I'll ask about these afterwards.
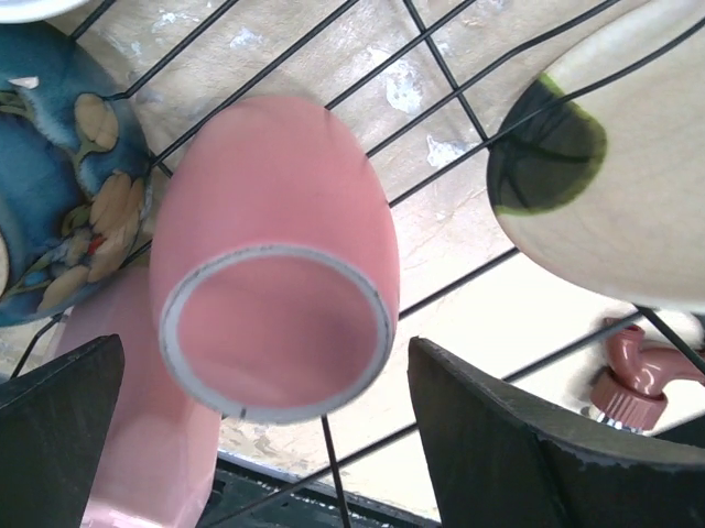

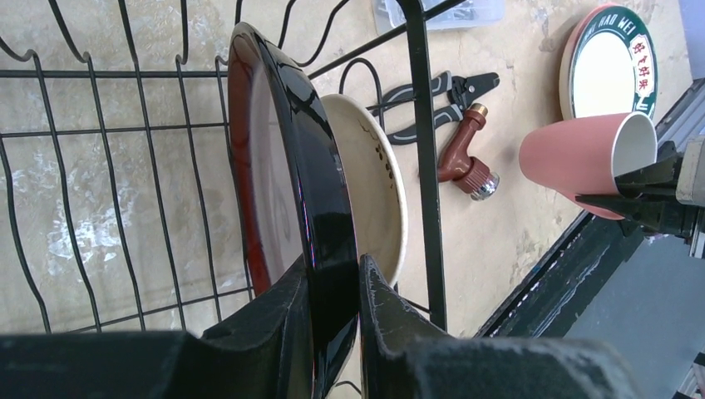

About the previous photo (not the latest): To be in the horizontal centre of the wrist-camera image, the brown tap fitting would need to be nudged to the left.
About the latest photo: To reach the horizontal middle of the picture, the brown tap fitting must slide left.
